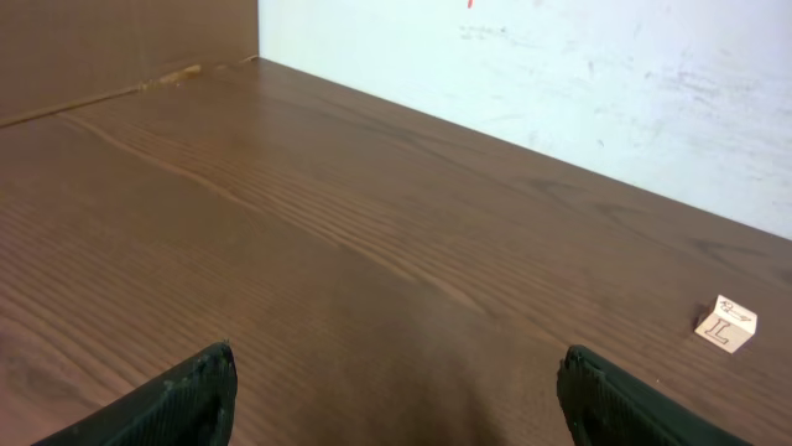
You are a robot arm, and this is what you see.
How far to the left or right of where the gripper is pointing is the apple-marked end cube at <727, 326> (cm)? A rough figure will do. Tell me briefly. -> Something like 27cm to the right.
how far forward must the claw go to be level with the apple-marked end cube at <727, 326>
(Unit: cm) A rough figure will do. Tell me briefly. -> Close to 19cm.
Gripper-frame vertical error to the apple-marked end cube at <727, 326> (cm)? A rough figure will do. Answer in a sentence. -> Move 15cm down.
